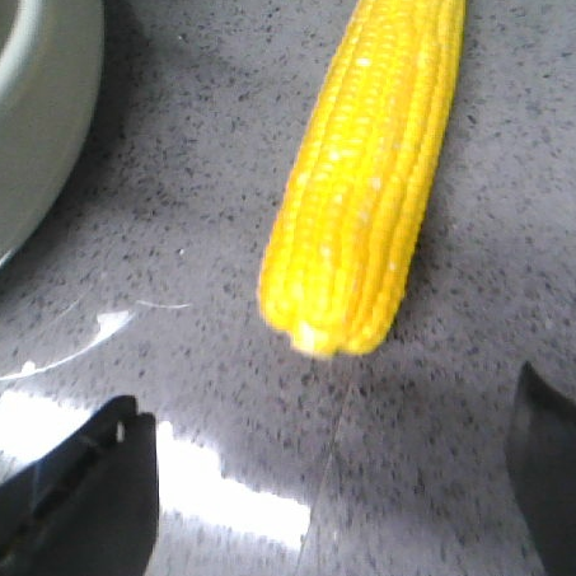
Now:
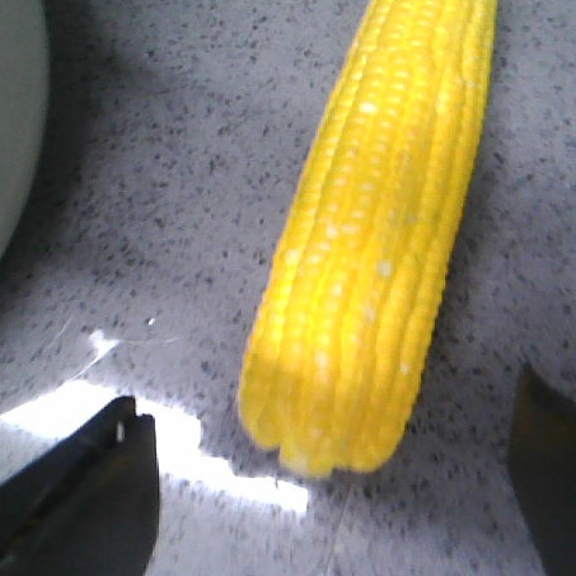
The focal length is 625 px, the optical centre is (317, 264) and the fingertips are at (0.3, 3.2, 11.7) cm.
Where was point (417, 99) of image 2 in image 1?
[402, 55]
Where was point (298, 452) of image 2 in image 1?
[306, 328]
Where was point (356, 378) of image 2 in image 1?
[353, 267]
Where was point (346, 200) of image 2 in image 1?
[345, 131]
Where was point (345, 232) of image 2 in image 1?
[344, 155]
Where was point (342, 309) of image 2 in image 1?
[342, 213]
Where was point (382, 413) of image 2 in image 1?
[374, 300]
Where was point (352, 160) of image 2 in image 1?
[350, 101]
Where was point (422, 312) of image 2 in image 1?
[406, 222]
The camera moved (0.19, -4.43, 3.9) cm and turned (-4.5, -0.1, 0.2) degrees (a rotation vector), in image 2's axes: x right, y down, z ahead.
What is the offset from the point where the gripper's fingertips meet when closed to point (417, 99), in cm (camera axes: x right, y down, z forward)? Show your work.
Same point in image 1: (402, 55)
Lens distortion: small
Without the rotation = (402, 55) rotated by (4.5, 0.1, -0.2) degrees = (405, -2)
Parallax in y = -2 - 99 = -101 px
Pixels from centre = -2 - 264 = -266 px
Depth = (focal length * move down - pixels from centre * move ahead) / parallax = (625 * (-4.43) - (-266) * 3.9) / (-101) = (-2768.75 - (-1037.4)) / (-101) = -1731.35 / (-101) = 17.1 cm
Right of the camera = (x - centre x) * depth / focal length = (417 - 317) * 17.1 / 625 = 2.7 cm
Down from the camera = (y - centre y) * depth / focal length = (99 - 264) * 17.1 / 625 = -4.5 cm
From the fingertips = (right, down, depth) - fingertips = (2.7, -4.5, 17.1) - (0.3, 3.2, 11.7) = (2.4, -7.7, 5.4) cm
If I closed now, would that point be between the fingertips? no
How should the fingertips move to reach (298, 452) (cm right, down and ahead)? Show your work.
Same point in image 1: (306, 328)
Lens distortion: small
Without the rotation = (306, 328) rotated by (4.5, 0.1, -0.2) degrees = (307, 279)
Parallax in y = 279 - 452 = -173 px
Pixels from centre = 279 - 264 = 15 px
Depth = (focal length * move down - pixels from centre * move ahead) / parallax = (625 * (-4.43) - 15 * 3.9) / (-173) = (-2768.75 - 58.5) / (-173) = -2827.25 / (-173) = 16.3 cm
Right of the camera = (x - centre x) * depth / focal length = (298 - 317) * 16.3 / 625 = -0.5 cm
Down from the camera = (y - centre y) * depth / focal length = (452 - 264) * 16.3 / 625 = 4.9 cm
From the fingertips = (right, down, depth) - fingertips = (-0.5, 4.9, 16.3) - (0.3, 3.2, 11.7) = (-0.8, 1.7, 4.6) cm
If I closed now, would that point be between the fingertips? no
